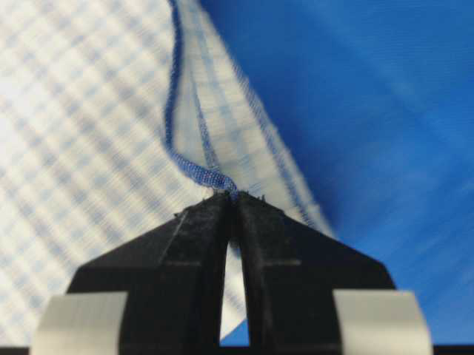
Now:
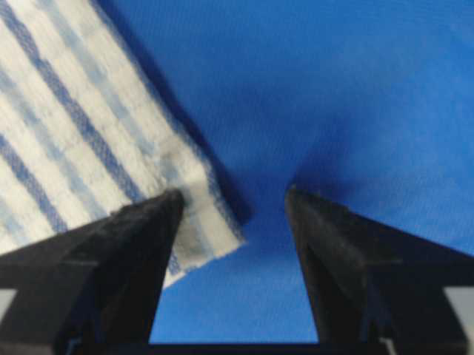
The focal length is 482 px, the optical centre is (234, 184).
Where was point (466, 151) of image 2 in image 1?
[401, 229]
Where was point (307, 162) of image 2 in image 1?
hidden
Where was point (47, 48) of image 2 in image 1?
[96, 199]
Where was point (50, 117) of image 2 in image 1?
[99, 244]
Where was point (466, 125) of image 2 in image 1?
[396, 209]
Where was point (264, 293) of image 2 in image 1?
out of view
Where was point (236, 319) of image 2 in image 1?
out of view
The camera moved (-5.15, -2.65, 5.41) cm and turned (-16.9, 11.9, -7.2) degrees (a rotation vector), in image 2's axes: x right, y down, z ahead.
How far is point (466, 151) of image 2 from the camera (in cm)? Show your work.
In image 1: (401, 229)
Lens distortion: small
With the camera's turn undone = (401, 229) rotated by (16.9, -11.9, 7.2) degrees = (298, 100)
Disparity in x = 298 - 466 = -168 px
Pixels from centre = 298 - 234 = 64 px
Depth = (focal length * move right - pixels from centre * move ahead) / disparity = (482 * (-5.15) - 64 * 5.41) / (-168) = (-2482.3 - 346.24) / (-168) = -2828.54 / (-168) = 16.8 cm
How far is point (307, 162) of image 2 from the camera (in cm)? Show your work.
In image 1: hidden, so can't triangulate
Estimated depth ≈ 16.8 cm
